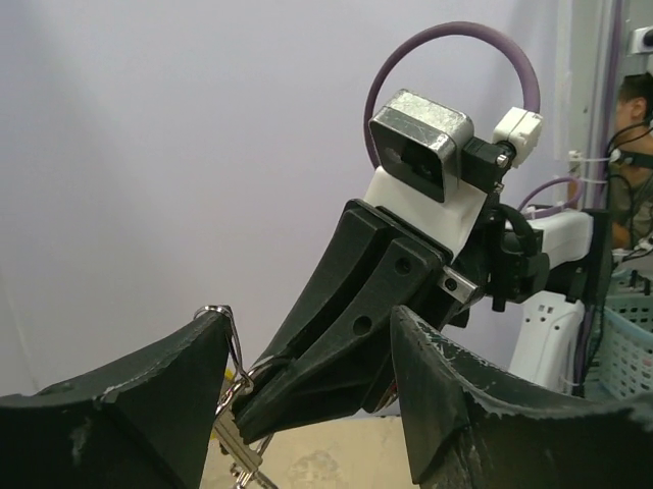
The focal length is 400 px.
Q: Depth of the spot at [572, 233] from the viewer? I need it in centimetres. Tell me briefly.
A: The spot at [572, 233] appears at a camera distance of 43cm.
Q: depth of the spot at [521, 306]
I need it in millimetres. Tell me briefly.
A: The depth of the spot at [521, 306] is 747mm.
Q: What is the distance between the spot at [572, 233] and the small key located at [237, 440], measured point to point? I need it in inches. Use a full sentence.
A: Between the spot at [572, 233] and the small key located at [237, 440], the distance is 16in.
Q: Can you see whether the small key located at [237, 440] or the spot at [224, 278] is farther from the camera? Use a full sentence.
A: From the camera's viewpoint, the farther of the small key located at [237, 440] and the spot at [224, 278] is the spot at [224, 278].
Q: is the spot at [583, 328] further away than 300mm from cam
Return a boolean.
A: true
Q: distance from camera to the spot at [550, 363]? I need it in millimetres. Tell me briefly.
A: The camera is separated from the spot at [550, 363] by 472mm.
